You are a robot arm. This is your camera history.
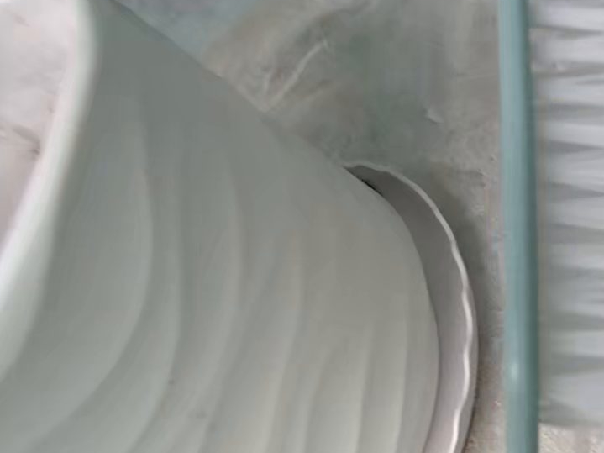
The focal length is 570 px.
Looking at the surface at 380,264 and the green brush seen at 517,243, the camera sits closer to the green brush seen at 517,243.
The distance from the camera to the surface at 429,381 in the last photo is twenty-three centimetres.
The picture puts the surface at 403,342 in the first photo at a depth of twenty-two centimetres.
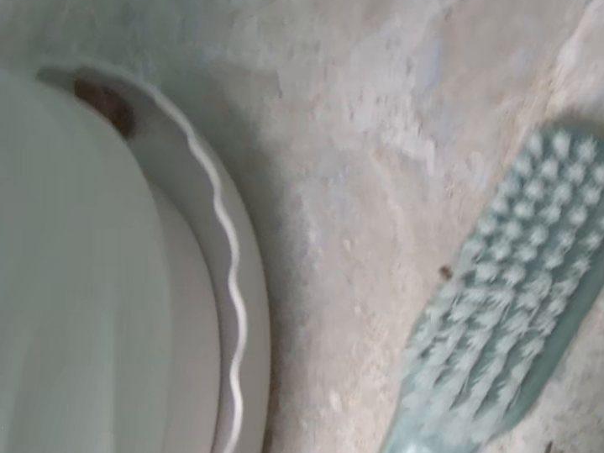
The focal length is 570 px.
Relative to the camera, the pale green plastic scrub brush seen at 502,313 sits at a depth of thirteen centimetres.
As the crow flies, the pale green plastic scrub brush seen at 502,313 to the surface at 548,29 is seven centimetres.
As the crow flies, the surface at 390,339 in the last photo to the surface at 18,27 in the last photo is twenty centimetres.
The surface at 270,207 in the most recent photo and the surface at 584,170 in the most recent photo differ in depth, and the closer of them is the surface at 584,170 in the most recent photo.
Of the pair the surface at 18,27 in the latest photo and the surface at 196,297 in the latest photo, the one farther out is the surface at 18,27 in the latest photo.
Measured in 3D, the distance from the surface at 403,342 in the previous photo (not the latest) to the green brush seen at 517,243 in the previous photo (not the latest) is fifteen centimetres.
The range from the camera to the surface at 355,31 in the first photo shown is thirty-four centimetres.
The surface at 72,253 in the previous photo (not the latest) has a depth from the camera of thirteen centimetres.
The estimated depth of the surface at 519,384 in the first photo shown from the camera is seven centimetres.
